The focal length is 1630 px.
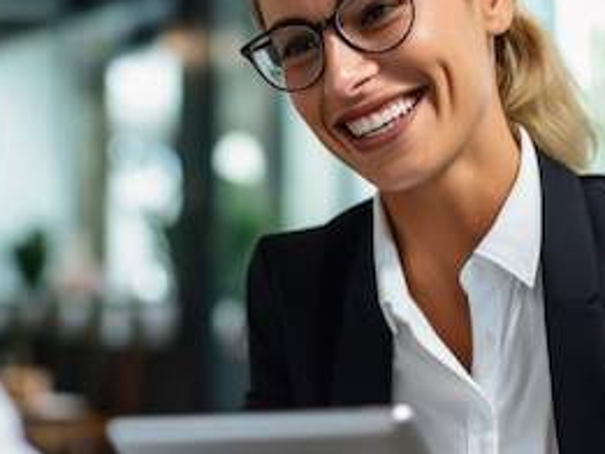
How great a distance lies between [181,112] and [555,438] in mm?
9029

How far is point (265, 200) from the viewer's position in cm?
979

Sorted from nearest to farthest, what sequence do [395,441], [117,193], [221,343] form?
[395,441] < [221,343] < [117,193]

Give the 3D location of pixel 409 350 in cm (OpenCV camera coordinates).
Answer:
(10, 12, 159)

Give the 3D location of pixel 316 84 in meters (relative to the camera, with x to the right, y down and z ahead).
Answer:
(0.01, -0.14, 1.56)

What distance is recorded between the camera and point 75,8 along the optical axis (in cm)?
1269

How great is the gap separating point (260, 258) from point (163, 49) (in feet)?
31.6

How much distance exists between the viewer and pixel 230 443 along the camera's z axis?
1.01 m

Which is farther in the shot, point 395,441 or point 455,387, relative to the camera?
point 455,387

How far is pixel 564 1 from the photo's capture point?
264 inches

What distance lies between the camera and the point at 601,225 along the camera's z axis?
1.53 m

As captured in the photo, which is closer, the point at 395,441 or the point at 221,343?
the point at 395,441

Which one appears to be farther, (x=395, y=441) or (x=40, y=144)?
(x=40, y=144)

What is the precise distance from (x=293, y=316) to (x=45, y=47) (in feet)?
39.7

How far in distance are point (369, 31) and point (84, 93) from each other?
1148 cm

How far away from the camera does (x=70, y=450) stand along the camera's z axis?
10105 millimetres

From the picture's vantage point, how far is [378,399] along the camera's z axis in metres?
1.57

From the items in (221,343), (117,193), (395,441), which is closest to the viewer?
(395,441)

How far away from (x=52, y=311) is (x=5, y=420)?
472 inches

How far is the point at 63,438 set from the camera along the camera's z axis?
9628 millimetres

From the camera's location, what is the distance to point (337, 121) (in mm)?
1555

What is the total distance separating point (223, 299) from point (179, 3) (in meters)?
2.06

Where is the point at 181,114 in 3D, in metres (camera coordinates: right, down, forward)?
(-0.78, -0.72, 10.43)
